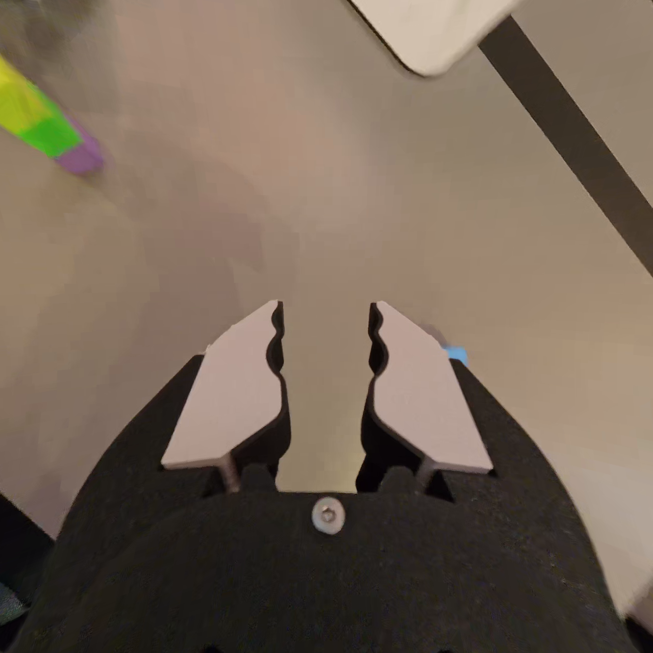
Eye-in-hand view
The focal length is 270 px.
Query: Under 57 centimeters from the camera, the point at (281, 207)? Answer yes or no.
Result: yes
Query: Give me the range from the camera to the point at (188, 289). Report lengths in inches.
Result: Roughly 9.3 inches.
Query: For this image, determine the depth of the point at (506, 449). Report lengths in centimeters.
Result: It's roughly 6.5 centimeters from the lens.
